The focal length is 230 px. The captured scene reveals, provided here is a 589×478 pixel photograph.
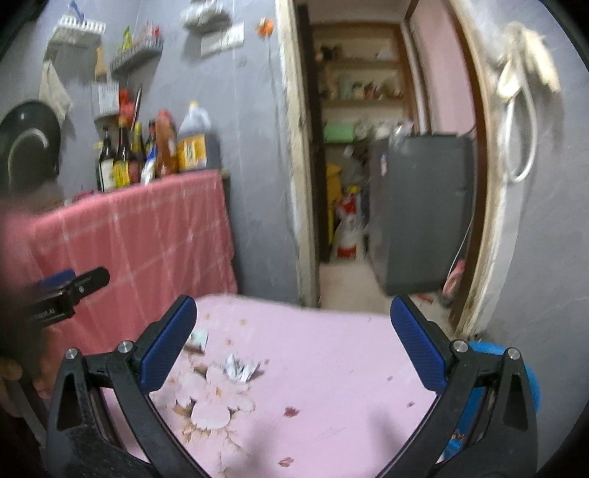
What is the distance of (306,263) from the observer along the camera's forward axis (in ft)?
2.536

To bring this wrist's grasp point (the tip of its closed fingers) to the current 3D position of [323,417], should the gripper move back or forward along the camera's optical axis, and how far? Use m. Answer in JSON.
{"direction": "forward", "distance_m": 0.049}

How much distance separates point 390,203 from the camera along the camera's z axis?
983mm

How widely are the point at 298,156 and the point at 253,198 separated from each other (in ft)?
0.643

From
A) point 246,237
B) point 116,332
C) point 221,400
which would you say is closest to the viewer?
point 221,400

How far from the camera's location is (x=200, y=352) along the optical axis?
0.283 m

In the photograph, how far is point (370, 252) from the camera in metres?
1.474

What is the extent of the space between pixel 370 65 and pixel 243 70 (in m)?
1.554

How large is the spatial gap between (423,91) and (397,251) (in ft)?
4.420

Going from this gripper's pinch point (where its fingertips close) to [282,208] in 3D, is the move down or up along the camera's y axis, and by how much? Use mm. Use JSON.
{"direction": "up", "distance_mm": 115}

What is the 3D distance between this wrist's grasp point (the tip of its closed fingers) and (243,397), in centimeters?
18.4

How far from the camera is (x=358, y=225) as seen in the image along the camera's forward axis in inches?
62.16

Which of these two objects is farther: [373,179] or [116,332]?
[373,179]

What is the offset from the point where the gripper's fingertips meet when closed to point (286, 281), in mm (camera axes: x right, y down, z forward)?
(-15, 137, 669)

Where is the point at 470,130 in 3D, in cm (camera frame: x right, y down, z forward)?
(91.7, -52.4, 78.5)

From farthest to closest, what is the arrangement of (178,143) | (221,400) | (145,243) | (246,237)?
(246,237)
(178,143)
(145,243)
(221,400)

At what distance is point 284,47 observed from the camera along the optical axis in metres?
0.544

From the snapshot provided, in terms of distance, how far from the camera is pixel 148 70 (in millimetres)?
634

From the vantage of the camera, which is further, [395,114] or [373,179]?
[395,114]

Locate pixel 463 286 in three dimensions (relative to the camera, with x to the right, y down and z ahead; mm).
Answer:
(755, 230, 750)

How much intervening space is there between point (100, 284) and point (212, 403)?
0.179m

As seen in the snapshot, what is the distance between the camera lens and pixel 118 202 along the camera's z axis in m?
0.305

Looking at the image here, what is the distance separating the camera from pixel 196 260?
0.535 meters

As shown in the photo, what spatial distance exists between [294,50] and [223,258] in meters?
0.713

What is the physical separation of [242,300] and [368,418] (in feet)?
1.024

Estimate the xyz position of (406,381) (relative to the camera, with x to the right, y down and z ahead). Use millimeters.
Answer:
(136, 173, 196)

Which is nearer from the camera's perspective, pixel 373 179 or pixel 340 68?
pixel 373 179
